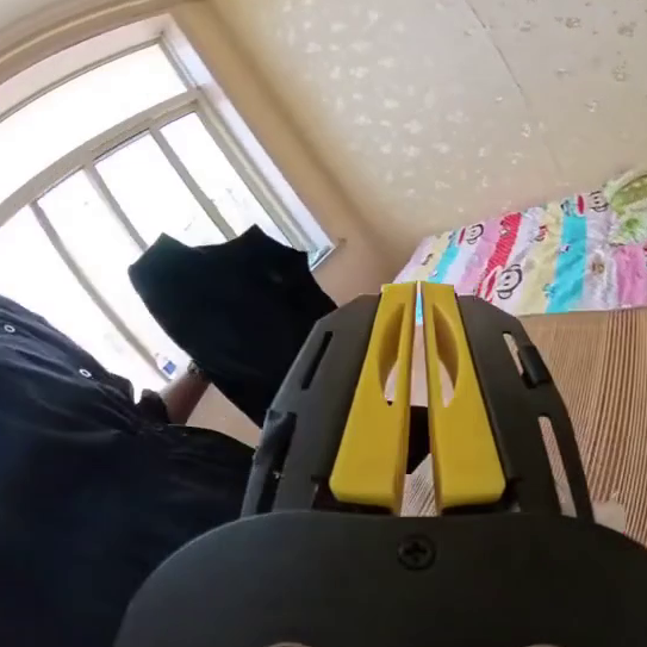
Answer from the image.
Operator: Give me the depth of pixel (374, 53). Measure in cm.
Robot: ~137 centimeters
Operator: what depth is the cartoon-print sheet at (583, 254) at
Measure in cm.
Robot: ~92 centimeters
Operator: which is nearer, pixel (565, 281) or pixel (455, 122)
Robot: pixel (565, 281)
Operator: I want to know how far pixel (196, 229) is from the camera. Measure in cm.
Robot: ~197 centimeters
